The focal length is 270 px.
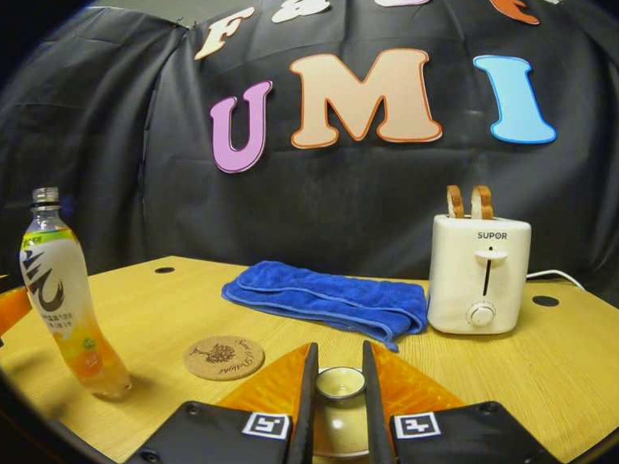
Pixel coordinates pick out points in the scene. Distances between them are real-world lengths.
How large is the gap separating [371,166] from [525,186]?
380 millimetres

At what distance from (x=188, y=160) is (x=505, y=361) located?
1.085 meters

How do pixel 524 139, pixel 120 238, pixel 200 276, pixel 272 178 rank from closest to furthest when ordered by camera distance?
pixel 524 139 < pixel 200 276 < pixel 272 178 < pixel 120 238

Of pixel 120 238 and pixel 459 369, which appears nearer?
pixel 459 369

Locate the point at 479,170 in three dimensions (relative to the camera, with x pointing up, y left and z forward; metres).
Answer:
(0.170, -0.397, 0.499)

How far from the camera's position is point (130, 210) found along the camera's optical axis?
1.007 meters

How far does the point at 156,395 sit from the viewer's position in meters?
0.172

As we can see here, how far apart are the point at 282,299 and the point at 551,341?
423 millimetres

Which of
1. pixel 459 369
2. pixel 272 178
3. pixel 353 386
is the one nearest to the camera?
pixel 353 386

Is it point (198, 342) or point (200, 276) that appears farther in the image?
point (200, 276)

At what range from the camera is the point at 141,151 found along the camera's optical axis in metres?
1.020

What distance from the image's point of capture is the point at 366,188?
0.616m

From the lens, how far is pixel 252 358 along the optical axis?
0.259 metres

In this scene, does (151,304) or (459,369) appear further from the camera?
(151,304)

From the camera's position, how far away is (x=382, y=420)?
65 mm

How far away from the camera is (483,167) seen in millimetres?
493

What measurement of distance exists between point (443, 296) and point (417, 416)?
286 millimetres

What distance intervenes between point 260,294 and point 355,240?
31.0cm

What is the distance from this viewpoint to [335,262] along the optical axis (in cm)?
69.0

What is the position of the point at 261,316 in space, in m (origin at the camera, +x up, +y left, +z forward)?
(-0.155, 0.081, 0.394)

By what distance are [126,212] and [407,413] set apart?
1.297m

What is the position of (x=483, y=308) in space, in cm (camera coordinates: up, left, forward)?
(-11.2, -21.8, 26.0)

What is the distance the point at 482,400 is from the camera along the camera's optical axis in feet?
0.500
